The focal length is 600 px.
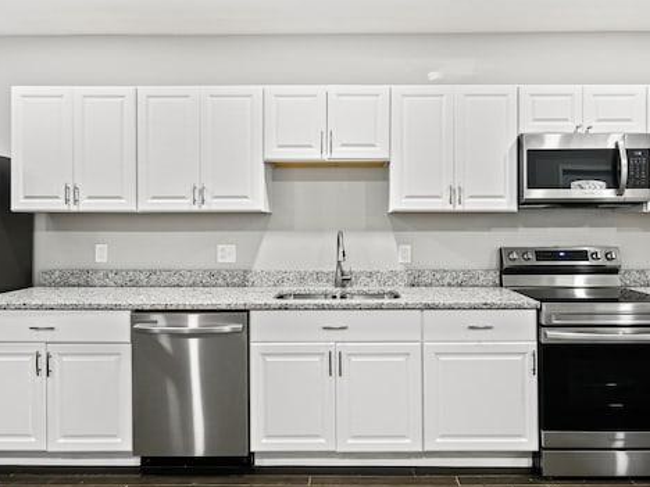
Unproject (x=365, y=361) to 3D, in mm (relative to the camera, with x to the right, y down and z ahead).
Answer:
(206, 588, 3009)

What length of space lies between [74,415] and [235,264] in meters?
1.22

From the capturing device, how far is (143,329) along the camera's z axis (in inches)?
119

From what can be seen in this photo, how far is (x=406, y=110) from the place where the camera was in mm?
3319

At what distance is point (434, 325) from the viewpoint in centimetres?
299

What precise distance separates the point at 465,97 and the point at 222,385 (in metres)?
2.02

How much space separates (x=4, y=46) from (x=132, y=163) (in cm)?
127

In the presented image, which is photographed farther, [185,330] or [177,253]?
[177,253]

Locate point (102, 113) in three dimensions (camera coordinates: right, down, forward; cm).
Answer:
(-125, -74, 341)

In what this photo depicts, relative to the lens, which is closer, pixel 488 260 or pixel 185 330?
pixel 185 330

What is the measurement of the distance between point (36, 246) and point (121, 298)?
1.04m

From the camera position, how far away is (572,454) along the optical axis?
2934 millimetres

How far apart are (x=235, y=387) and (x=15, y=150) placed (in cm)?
184

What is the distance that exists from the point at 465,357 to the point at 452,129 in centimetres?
125

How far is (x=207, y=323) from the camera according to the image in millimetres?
3014

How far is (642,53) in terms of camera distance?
3595mm

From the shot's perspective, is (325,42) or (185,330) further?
(325,42)

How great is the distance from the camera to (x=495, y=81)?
3.64 metres

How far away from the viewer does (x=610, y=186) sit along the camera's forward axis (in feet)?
10.6

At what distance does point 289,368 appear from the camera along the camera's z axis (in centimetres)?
302

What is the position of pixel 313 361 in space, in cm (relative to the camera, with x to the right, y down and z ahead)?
(-6, 59, 301)
